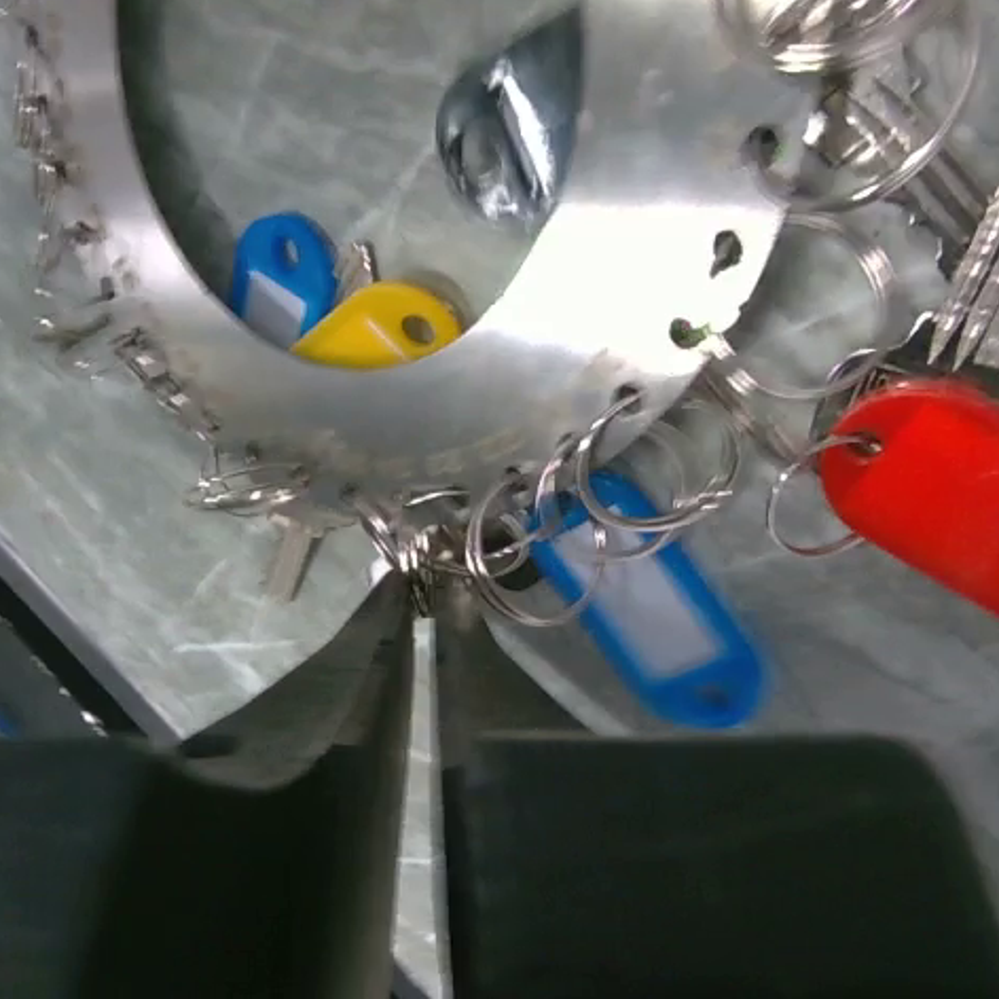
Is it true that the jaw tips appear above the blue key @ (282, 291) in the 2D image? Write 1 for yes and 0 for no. 0
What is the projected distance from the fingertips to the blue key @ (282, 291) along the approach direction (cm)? 3.8
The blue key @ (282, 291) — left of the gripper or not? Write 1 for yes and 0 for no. 1
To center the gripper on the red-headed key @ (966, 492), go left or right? right
